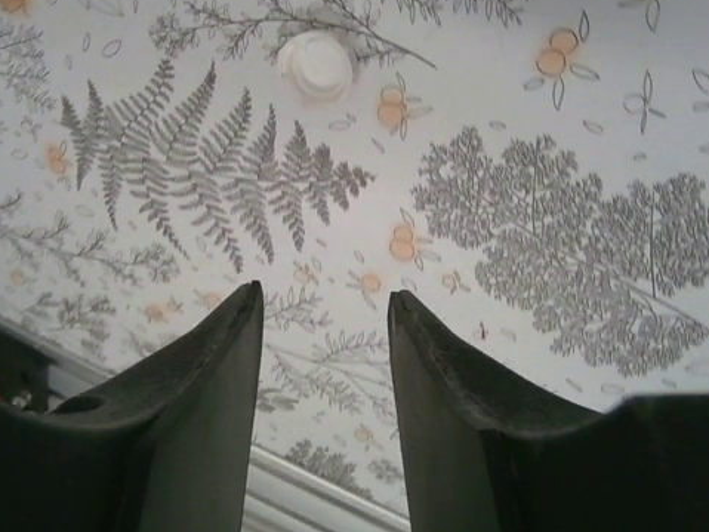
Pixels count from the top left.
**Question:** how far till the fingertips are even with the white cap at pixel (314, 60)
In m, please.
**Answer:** 0.115 m.

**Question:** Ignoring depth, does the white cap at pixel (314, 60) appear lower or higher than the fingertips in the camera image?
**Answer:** Higher.

